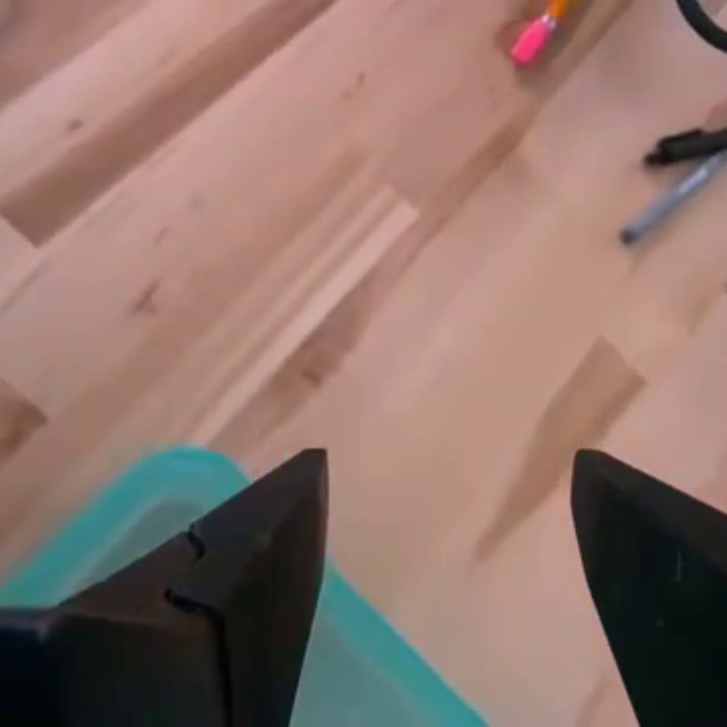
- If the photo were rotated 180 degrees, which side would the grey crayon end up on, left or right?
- left
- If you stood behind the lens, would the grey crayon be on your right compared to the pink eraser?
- yes
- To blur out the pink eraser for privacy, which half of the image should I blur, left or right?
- right
